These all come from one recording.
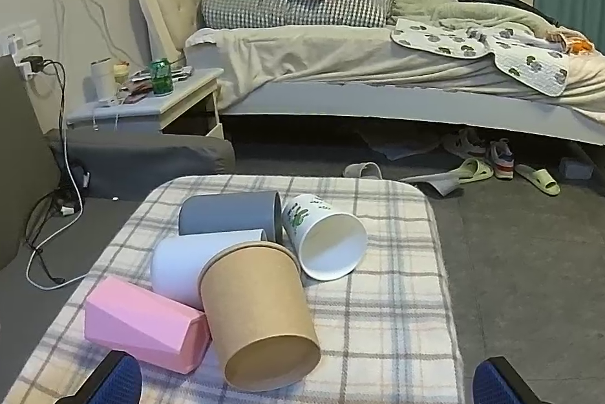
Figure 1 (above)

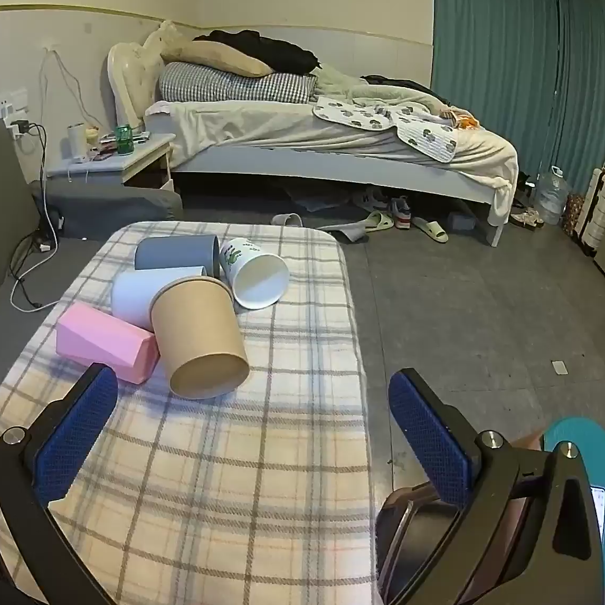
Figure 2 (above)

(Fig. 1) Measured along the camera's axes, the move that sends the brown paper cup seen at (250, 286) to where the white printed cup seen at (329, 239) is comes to 2.4 inches to the right, 1.3 inches up and 3.8 inches forward.
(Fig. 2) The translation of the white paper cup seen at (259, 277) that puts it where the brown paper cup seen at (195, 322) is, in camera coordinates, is 2.2 inches to the left, 1.5 inches down and 4.3 inches back.
